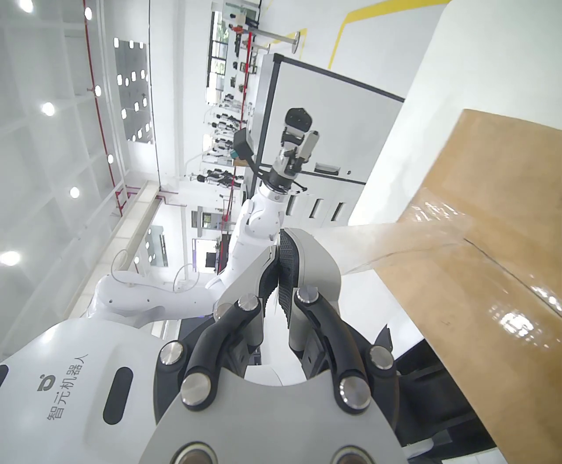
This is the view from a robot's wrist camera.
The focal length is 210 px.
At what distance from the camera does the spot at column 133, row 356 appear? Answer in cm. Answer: 30.4 cm
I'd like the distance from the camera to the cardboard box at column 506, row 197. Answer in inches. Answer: 7.5 in
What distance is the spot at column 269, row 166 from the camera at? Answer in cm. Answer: 91.3 cm
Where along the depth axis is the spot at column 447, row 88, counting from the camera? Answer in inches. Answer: 16.3 in
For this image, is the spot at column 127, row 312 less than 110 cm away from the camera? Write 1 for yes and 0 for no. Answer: 1
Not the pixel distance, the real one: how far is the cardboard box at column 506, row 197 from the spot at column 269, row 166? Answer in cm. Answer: 80.7 cm
